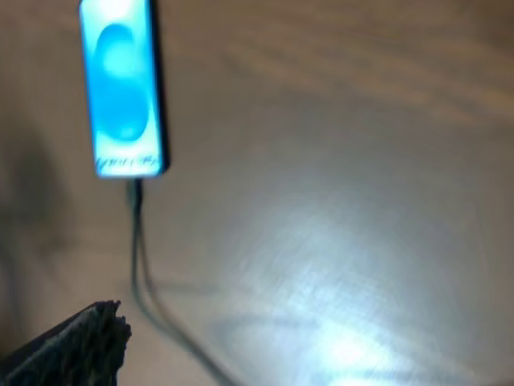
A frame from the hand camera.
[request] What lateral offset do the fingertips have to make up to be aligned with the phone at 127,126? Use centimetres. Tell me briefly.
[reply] 15.6 cm to the left or so.
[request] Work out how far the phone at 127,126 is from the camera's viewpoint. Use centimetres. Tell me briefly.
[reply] Roughly 34.6 cm from the viewpoint.
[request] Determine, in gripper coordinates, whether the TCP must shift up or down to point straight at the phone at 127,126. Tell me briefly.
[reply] Move the gripper down.
